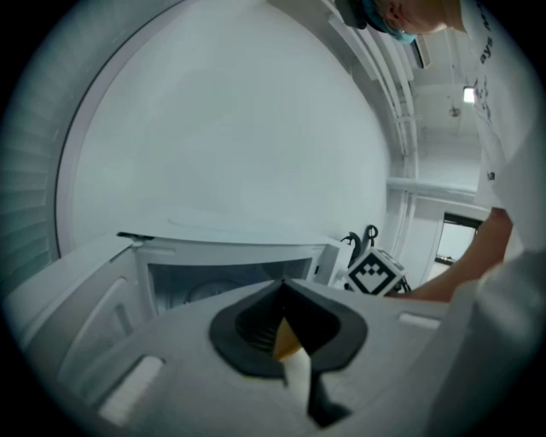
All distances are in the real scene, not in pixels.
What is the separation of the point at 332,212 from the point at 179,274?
937mm

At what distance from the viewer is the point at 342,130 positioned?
2.703 feet

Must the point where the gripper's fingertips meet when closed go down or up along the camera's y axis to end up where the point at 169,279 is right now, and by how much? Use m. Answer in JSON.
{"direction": "down", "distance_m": 0.105}

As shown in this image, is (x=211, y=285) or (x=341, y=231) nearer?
(x=211, y=285)

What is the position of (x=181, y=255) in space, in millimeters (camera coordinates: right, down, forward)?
(-109, 44, 127)

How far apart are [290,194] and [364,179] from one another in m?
1.09

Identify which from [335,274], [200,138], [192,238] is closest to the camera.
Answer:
[192,238]

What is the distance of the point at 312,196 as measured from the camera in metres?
0.73

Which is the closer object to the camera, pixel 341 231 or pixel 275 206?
pixel 275 206

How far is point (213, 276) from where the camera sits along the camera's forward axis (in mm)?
349

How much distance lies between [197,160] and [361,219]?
1567mm

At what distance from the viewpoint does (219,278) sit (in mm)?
355

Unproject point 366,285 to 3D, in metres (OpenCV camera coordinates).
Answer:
(0.133, 0.099, 0.153)

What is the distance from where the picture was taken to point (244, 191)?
490mm

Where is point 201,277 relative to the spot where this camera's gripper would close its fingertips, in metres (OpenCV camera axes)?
(-0.222, 0.120, 0.214)

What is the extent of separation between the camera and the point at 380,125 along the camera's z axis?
1443mm

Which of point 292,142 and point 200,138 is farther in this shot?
point 292,142

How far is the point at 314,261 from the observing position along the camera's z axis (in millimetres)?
272

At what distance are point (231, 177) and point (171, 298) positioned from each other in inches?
16.16

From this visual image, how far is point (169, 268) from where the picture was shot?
0.949 feet

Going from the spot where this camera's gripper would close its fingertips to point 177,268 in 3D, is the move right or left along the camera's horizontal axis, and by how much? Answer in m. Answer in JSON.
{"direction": "left", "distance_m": 0.298}

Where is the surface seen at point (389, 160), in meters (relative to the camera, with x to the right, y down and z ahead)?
(2.287, -1.155, 1.951)

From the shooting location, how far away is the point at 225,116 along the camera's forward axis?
382 mm

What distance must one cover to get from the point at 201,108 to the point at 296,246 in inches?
20.82

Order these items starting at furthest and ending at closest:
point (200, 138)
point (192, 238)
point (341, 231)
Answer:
point (341, 231), point (200, 138), point (192, 238)

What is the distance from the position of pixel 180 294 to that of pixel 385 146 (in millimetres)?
2973

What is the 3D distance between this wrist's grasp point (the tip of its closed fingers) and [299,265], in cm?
19.9
